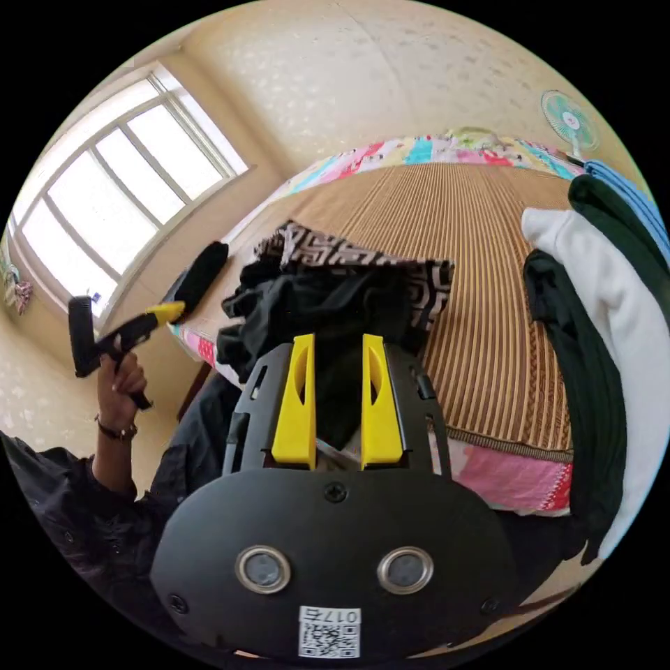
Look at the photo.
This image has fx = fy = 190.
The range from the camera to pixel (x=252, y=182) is 131.5 centimeters.
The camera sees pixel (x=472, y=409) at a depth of 14.9 centimeters.
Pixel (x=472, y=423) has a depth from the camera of 14.3 centimeters.
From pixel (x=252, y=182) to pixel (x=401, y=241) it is 180.9 centimeters.
